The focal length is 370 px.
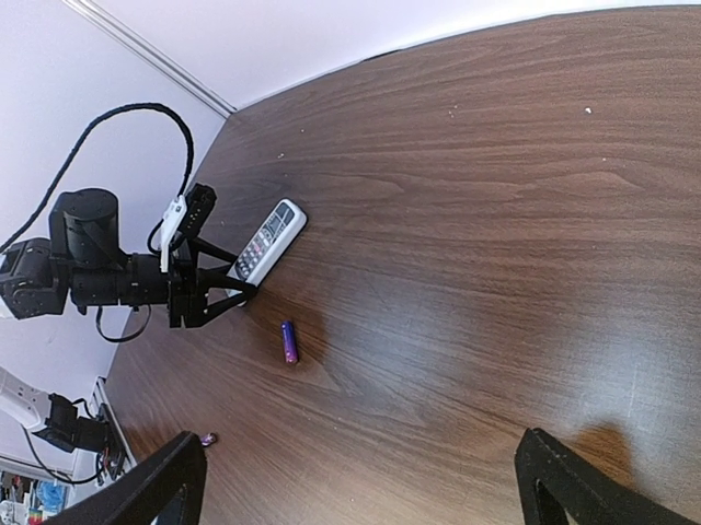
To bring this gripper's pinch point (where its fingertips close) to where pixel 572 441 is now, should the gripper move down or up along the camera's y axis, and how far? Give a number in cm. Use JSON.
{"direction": "down", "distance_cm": 4.9}

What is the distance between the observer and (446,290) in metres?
0.27

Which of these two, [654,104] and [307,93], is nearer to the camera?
[654,104]

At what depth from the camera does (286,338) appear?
341mm

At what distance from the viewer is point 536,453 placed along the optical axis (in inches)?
3.20

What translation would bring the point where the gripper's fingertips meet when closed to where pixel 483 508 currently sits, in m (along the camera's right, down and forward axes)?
(0.076, 0.096, 0.090)

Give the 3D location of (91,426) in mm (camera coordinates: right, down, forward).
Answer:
(-475, 299, 505)

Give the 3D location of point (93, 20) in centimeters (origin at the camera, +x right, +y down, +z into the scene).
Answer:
(-60.3, -55.3, 58.0)

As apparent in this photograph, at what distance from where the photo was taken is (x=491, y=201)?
275 millimetres

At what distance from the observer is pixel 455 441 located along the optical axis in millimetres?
214

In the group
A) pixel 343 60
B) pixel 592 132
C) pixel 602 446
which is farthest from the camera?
pixel 343 60

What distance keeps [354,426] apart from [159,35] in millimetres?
855

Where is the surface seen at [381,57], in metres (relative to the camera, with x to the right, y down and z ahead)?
(0.038, -0.297, 0.488)

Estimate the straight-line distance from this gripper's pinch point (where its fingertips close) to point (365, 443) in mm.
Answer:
179

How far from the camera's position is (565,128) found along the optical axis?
10.07 inches

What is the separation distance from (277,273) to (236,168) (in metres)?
0.31

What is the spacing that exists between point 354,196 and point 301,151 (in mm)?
163

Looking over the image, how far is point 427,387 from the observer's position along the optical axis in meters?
0.24

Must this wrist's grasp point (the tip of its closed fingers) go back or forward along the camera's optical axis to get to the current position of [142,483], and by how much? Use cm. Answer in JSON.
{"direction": "back", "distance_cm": 3.1}

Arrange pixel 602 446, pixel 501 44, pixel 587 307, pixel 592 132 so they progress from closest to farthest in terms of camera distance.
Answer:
1. pixel 602 446
2. pixel 587 307
3. pixel 592 132
4. pixel 501 44

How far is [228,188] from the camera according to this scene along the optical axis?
1.985ft

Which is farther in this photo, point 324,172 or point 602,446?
point 324,172

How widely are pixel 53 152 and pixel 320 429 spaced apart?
0.78 metres

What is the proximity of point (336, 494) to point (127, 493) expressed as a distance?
23.1 centimetres

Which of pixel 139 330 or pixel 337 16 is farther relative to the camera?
pixel 139 330

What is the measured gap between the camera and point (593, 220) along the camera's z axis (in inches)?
8.49

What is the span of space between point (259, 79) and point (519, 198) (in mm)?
659
